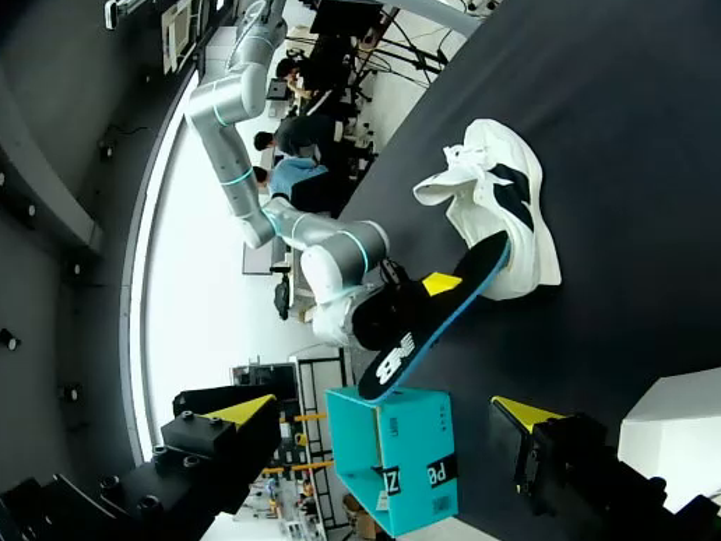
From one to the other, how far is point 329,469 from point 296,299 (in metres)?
2.102

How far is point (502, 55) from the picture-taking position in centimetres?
38.0

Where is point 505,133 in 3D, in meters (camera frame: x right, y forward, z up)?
(0.203, 0.356, 0.202)

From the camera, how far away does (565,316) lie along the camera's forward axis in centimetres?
30.5

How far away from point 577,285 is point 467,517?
1.645 feet

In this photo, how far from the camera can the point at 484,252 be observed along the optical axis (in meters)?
0.327

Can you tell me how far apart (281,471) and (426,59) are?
3.743 meters

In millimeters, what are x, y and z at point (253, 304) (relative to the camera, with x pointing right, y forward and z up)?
(-1220, 3196, -365)

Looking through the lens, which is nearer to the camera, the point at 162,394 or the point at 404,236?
the point at 404,236

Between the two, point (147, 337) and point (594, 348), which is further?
point (147, 337)

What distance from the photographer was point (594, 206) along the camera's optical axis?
26.6cm

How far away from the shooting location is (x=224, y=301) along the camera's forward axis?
3.091 meters

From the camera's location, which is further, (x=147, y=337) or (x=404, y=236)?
(x=147, y=337)

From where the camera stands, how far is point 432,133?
1.972 feet

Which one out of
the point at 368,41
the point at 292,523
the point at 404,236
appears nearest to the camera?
the point at 404,236

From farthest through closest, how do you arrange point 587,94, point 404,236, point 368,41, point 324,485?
point 324,485
point 368,41
point 404,236
point 587,94

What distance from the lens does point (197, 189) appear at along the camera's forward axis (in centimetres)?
331.2

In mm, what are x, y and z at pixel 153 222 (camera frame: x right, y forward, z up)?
(-2599, 2995, 634)

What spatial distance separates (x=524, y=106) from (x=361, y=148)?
8.812 ft

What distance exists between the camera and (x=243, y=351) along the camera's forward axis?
3008mm

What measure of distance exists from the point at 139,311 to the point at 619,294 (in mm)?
3437

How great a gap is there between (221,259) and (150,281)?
0.951 m

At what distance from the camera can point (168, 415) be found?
2.488 meters
